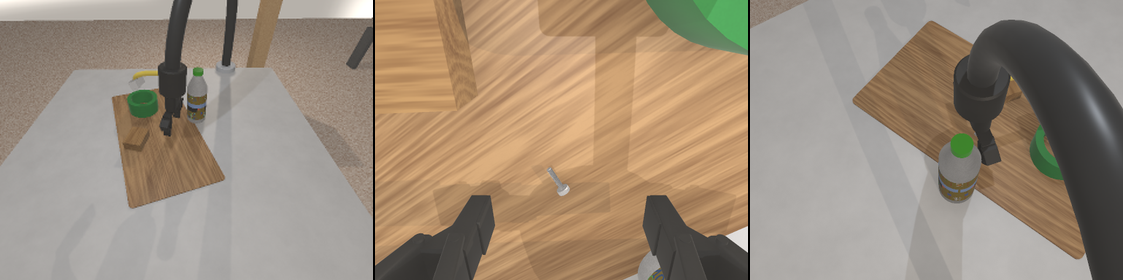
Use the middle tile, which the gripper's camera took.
Query: How far back from the lens is the point at x=653, y=129 (inches)?
Result: 5.6
Query: Where along the depth axis is the point at x=457, y=194, counting from the camera (inches)?
Result: 6.6
Query: How far into the scene is the bolt located at x=561, y=186, counting from the camera (inches)?
Result: 6.1
Query: what depth is the block located at x=421, y=56 at
(Unit: inches)
Result: 4.3
